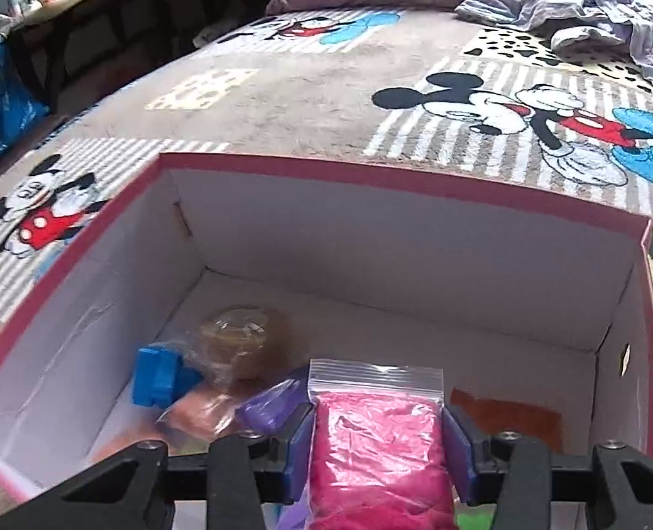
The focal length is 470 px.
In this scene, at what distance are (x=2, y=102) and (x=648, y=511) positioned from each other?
137.5 centimetres

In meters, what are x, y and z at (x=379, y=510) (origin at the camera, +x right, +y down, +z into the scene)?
(0.011, 0.057, 0.097)

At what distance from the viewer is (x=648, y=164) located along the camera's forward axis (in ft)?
1.208

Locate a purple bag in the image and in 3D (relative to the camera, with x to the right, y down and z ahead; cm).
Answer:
(268, 407), at (-2.8, 6.6, 21.1)

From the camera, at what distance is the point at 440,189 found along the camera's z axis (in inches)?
8.33

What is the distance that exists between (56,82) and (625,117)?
136.3 cm

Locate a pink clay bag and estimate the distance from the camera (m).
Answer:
(381,461), 0.109 m

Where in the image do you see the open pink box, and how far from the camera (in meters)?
[406,172], 0.216 meters

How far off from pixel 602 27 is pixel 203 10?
5.328 ft

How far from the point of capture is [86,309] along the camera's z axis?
0.241 meters

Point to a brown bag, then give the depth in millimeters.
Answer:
(244, 342), 231 millimeters

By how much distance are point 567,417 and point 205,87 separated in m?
0.645

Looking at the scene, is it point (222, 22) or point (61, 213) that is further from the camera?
point (222, 22)

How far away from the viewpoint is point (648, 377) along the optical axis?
12.8 centimetres

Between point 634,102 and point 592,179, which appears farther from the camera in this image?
point 634,102

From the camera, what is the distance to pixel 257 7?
1.334m

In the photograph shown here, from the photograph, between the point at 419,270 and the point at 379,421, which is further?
the point at 419,270

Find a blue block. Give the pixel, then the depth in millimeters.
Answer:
(155, 375), 239 millimeters

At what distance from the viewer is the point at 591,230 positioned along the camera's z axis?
0.185 metres

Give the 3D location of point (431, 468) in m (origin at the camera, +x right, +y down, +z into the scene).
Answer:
(0.025, 0.050, 0.106)

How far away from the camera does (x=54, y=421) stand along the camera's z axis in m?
0.219

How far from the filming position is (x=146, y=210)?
27.4 centimetres
